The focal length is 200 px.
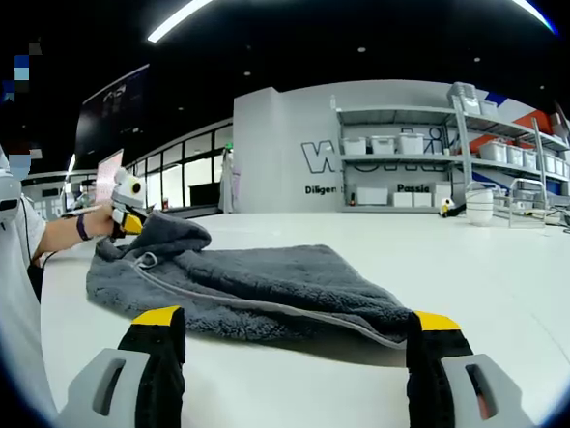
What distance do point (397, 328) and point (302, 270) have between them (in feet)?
0.503

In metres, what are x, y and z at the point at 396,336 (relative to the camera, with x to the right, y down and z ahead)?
(0.081, 0.089, 0.114)

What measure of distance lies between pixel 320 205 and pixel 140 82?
10.798 ft

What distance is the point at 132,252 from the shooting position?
25.9 cm

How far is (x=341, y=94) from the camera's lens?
8.299 ft

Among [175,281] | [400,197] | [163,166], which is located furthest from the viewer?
[163,166]

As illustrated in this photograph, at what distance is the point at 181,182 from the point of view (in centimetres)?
455.2

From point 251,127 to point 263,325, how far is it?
314.7 centimetres

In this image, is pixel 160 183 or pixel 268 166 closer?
pixel 268 166

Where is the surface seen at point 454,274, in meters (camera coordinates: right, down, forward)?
(0.223, 0.078, 0.192)

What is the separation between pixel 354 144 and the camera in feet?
6.980

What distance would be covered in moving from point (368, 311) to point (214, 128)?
4614mm

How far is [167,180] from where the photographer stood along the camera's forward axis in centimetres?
477.3

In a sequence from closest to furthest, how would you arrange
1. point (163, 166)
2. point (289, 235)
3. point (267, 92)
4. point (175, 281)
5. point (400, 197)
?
point (175, 281) < point (289, 235) < point (400, 197) < point (267, 92) < point (163, 166)

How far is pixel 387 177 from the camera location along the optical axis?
2.409 meters

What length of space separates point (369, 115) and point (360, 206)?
1103 mm

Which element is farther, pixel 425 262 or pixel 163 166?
pixel 163 166

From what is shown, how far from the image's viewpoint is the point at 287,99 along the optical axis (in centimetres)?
284.8

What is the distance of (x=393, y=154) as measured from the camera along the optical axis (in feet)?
6.068

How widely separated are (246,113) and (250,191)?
126.1cm

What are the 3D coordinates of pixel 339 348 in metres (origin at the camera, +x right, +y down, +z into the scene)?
(0.038, 0.093, 0.117)

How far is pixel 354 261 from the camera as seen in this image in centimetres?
30.3

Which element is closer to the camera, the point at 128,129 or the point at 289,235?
the point at 289,235
